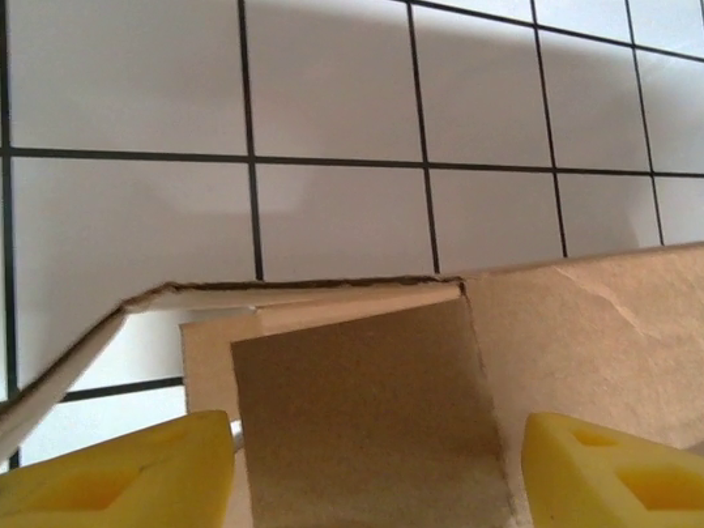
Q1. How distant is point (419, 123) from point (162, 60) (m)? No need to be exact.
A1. 0.14 m

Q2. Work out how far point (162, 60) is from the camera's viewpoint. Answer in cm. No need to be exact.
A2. 24 cm

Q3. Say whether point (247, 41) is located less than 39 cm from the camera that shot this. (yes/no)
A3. yes

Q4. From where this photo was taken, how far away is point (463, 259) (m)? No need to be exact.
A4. 0.30 m

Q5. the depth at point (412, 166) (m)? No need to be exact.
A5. 0.29 m

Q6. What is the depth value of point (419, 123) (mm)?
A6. 293 mm

